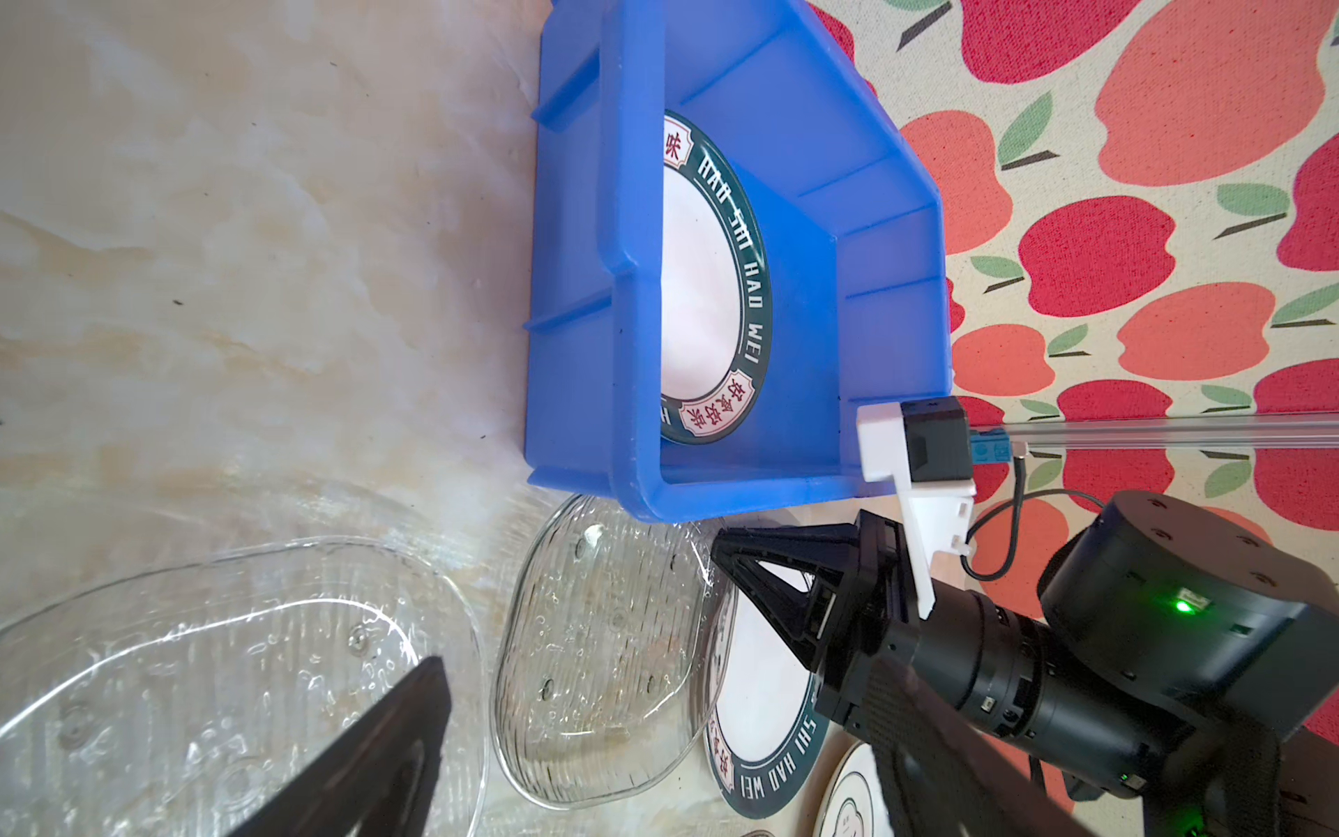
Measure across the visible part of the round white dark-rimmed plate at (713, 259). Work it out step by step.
Physical size: about 17.6 cm
Edge pixels: (716, 148), (716, 440)
Size in pixels = 440 - 148 = 292 px
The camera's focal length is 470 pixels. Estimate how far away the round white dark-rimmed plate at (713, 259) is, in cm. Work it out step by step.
Depth = focal length * physical size / size in pixels = 470 * 17.6 / 292 = 28.3 cm
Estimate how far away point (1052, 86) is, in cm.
41.8
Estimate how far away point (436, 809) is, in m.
0.188
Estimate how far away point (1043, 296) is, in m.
0.609
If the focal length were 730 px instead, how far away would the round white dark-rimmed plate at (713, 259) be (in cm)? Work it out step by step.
Depth = focal length * physical size / size in pixels = 730 * 17.6 / 292 = 44.0 cm
